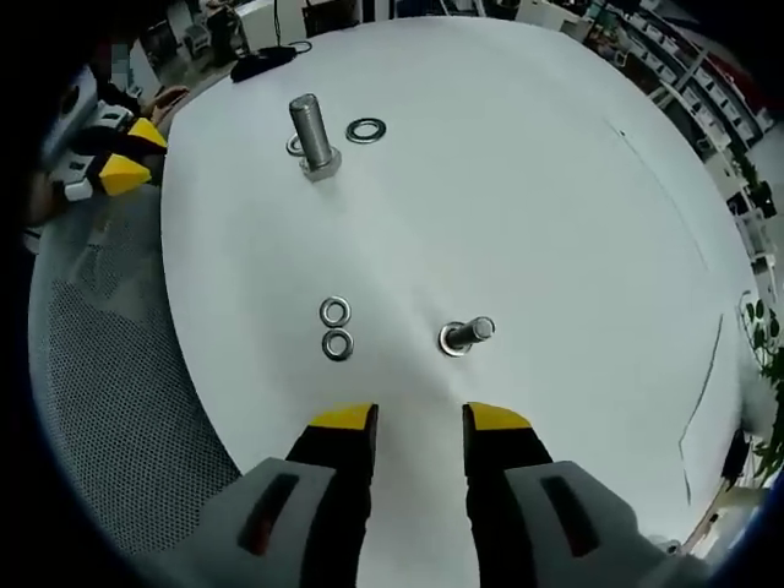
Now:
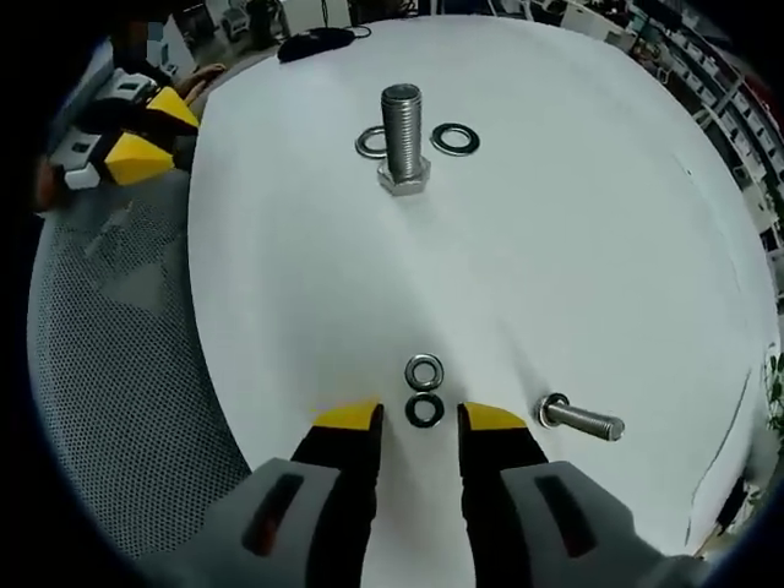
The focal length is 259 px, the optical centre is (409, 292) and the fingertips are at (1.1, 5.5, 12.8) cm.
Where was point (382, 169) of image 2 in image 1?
[303, 162]
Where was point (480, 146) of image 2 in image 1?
[387, 132]
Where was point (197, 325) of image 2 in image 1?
[176, 329]
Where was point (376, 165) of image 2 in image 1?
[300, 160]
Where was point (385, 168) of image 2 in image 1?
[305, 161]
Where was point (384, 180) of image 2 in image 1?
[304, 170]
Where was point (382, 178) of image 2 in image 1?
[303, 168]
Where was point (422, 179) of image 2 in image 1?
[332, 165]
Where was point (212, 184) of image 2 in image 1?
[179, 194]
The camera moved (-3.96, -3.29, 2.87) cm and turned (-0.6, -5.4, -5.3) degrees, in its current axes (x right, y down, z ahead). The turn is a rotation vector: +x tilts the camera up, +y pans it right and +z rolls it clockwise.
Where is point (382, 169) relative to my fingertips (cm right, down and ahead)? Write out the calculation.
Same point in image 1: (303, 162)
Lens distortion: too large to triangulate
Estimated depth ≈ 14.8 cm
Right of the camera ≈ -1.6 cm
Down from the camera ≈ -7.7 cm
Offset = (right, down, depth) − fingertips = (-1.6, -7.7, 14.8) − (1.1, 5.5, 12.8) = (-2.7, -13.2, 2.0) cm
Between the fingers? no
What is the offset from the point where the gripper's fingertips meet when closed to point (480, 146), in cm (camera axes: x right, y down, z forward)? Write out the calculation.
Same point in image 1: (387, 132)
Lens distortion: too large to triangulate
Estimated depth ≈ 16.5 cm
Right of the camera ≈ 5.3 cm
Down from the camera ≈ -10.9 cm
Offset = (right, down, depth) − fingertips = (5.3, -10.9, 16.5) − (1.1, 5.5, 12.8) = (4.2, -16.4, 3.7) cm
Between the fingers? no
